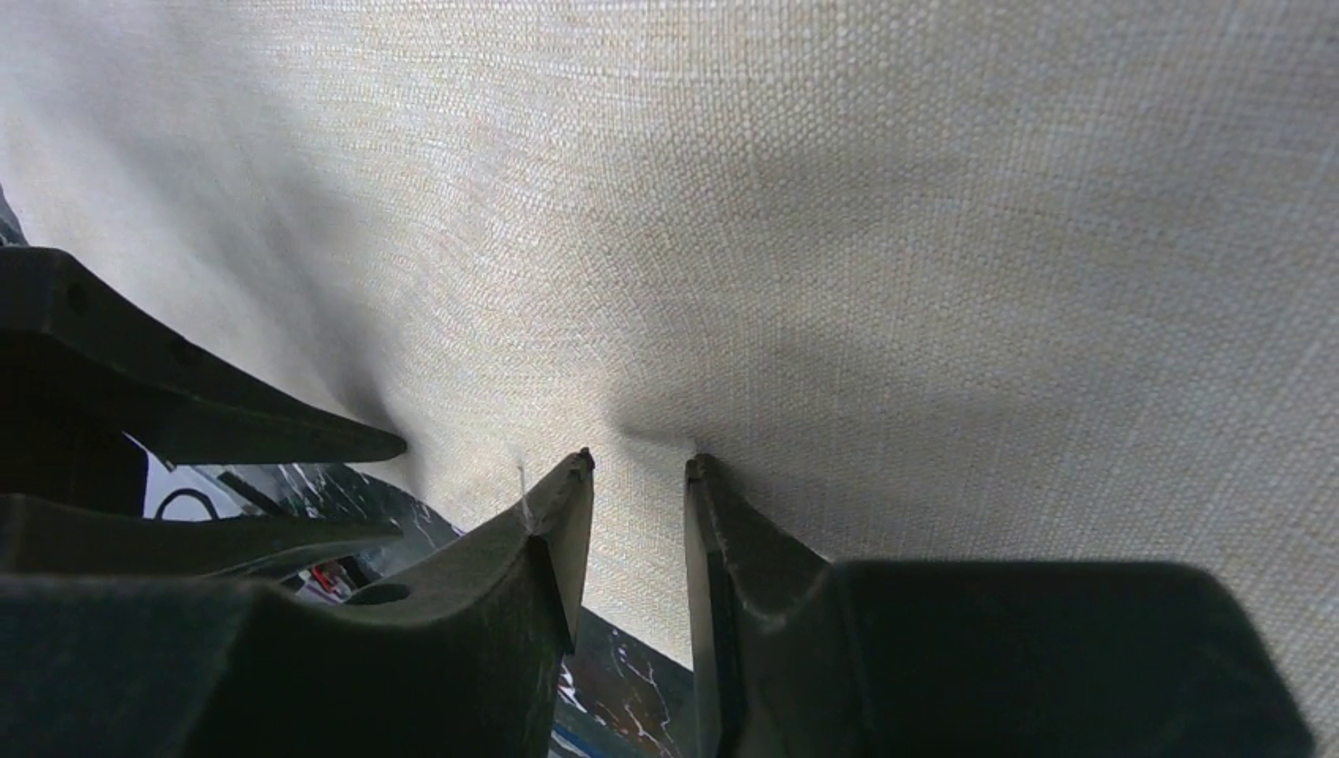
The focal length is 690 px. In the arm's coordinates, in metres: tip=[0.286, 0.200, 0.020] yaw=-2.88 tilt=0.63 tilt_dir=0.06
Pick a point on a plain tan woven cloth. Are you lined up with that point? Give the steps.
Plain tan woven cloth: at (899, 248)
Where the gripper would land, going straight down: (655, 444)
Offset right in the picture: about 0.041 m
Offset up in the picture: about 0.065 m
Picture right, in the arm's axes = (cos(yaw), sin(yaw)) = (cos(-2.88), sin(-2.88)) = (-0.966, -0.259)
Picture up, in the arm's axes = (-sin(yaw), cos(yaw)) = (0.259, -0.966)
Move = offset right * picture right + offset up * picture up = 0.041 * (-0.966, -0.259) + 0.065 * (0.259, -0.966) = (-0.023, -0.073) m
New position = tip + move = (0.286, 0.200) + (-0.023, -0.073) = (0.263, 0.127) m
Distance to move = sqrt((-0.023)^2 + (-0.073)^2) = 0.077 m
Lined up (within 0.02 m)? 0.077 >= 0.02, so no
